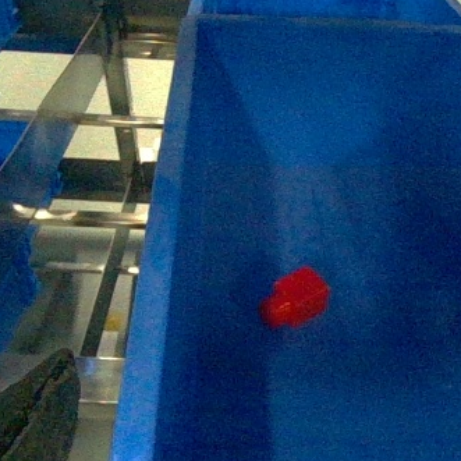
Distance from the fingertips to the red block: 36 cm.
